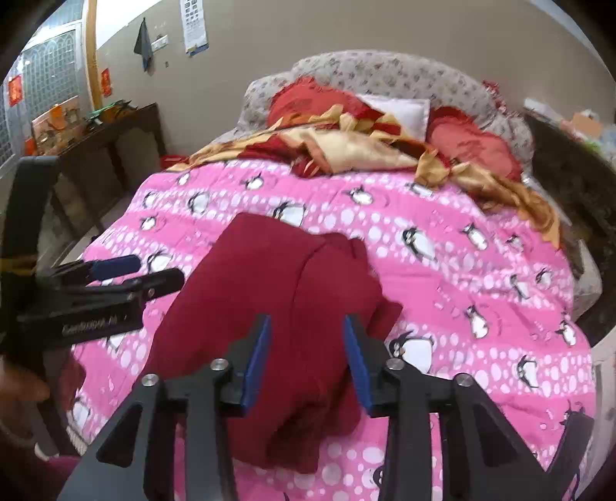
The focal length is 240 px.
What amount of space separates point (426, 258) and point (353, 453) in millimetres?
230

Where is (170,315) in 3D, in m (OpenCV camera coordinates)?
(-0.137, 0.056, 0.202)

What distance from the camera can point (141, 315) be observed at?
0.338ft

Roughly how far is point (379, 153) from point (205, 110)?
4.553 ft

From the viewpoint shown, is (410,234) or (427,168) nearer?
(410,234)

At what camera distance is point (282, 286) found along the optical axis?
21.1 centimetres

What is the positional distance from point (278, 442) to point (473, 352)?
23.9cm

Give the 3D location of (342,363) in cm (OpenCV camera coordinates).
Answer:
(2.6, 8.1, 17.0)

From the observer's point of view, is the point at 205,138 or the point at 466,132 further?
the point at 205,138

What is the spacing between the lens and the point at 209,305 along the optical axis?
0.669 ft

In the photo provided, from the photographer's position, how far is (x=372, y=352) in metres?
0.09

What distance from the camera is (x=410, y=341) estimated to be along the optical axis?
0.721 feet

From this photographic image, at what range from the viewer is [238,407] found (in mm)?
62

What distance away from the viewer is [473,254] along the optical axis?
27.7 centimetres

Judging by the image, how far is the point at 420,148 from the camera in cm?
38.6

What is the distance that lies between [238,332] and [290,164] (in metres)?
0.34

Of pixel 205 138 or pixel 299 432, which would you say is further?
pixel 205 138

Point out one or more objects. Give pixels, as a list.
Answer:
- dark wooden table (100,154)
